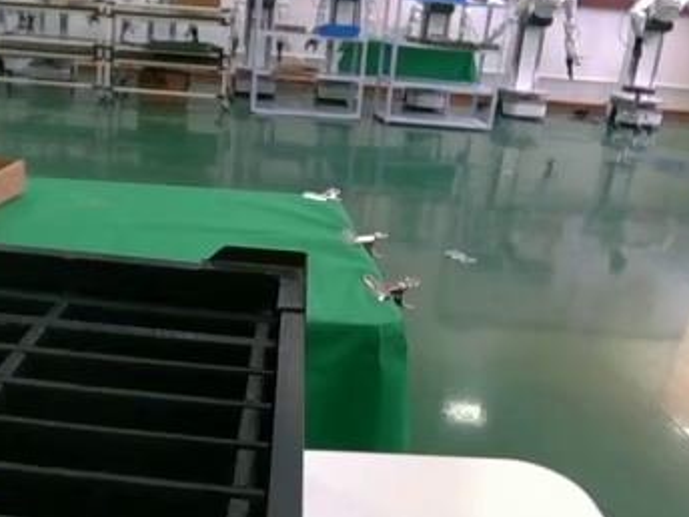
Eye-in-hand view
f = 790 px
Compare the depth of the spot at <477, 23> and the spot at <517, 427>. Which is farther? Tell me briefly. The spot at <477, 23> is further.
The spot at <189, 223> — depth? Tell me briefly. Somewhere near 1.23 meters.
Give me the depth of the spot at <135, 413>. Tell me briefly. The depth is 0.41 meters.
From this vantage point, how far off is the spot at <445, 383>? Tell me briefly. Estimated at 2.49 meters.
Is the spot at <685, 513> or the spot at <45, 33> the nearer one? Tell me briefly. The closer one is the spot at <685, 513>.
